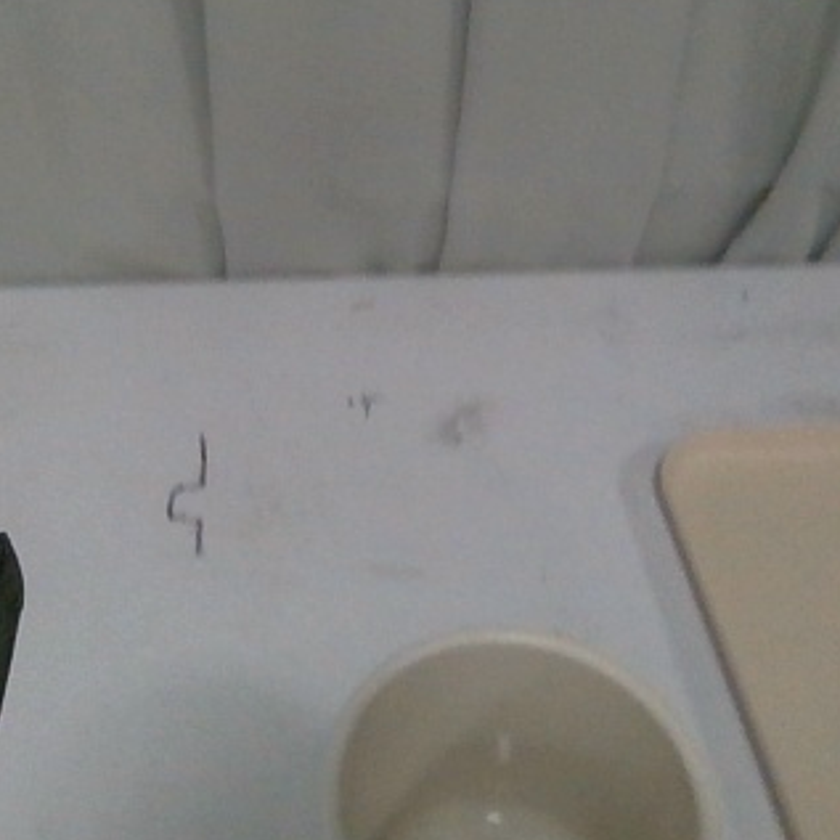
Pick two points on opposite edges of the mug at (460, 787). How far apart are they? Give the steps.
Actual size ≈ 9.1 cm
Endpoints: (332, 787), (698, 787)
Size in pixels = 698 − 332 = 366 px
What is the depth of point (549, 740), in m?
0.31
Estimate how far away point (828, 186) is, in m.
0.58
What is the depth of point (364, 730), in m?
0.27
